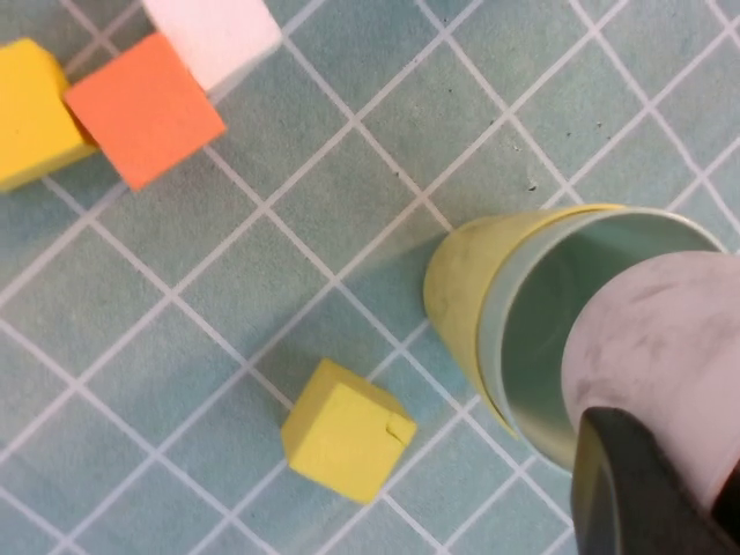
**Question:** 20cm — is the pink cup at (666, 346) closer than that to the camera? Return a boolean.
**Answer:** True

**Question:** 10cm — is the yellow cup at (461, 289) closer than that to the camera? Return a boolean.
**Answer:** False

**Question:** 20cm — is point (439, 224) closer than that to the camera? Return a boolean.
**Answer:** False

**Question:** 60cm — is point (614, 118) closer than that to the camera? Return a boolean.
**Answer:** True

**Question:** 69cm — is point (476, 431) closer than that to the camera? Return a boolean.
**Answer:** True

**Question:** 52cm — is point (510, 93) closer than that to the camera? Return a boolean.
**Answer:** True

